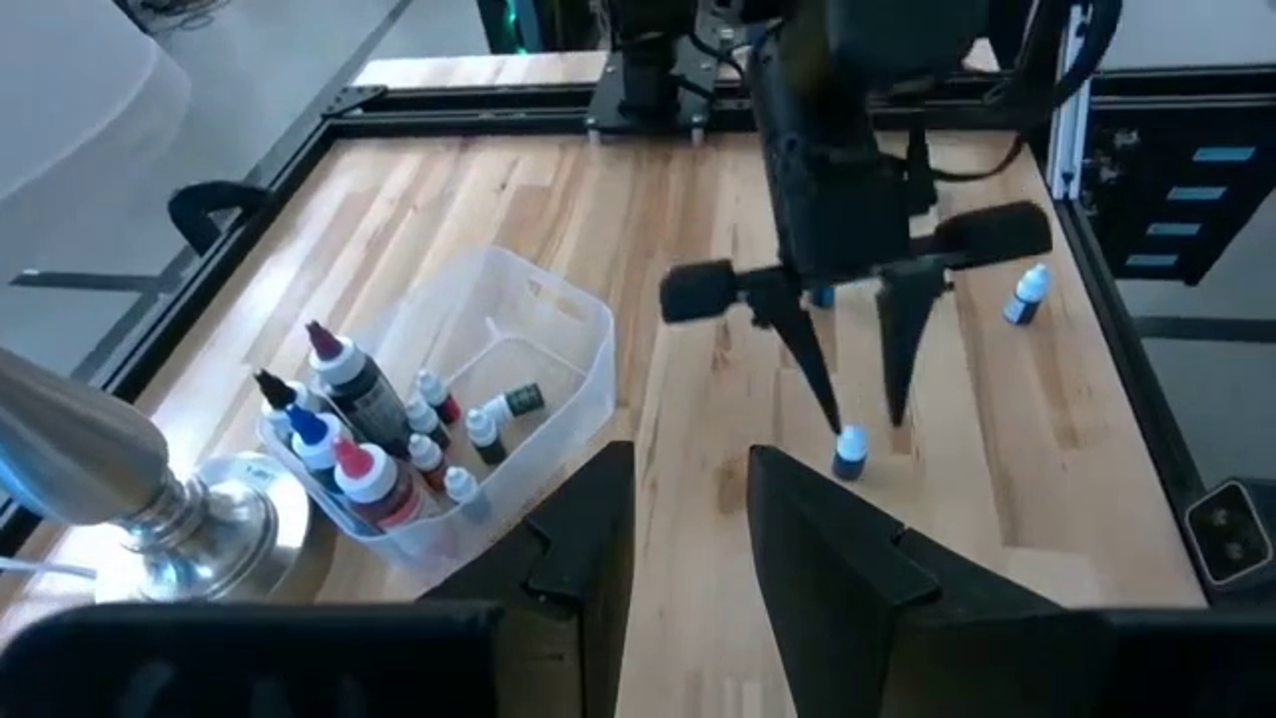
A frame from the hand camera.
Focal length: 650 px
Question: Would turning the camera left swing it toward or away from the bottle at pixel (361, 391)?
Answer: Toward.

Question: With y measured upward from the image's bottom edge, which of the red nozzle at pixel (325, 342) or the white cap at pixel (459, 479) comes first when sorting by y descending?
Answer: The red nozzle.

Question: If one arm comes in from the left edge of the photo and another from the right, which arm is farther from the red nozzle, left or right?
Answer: Right.

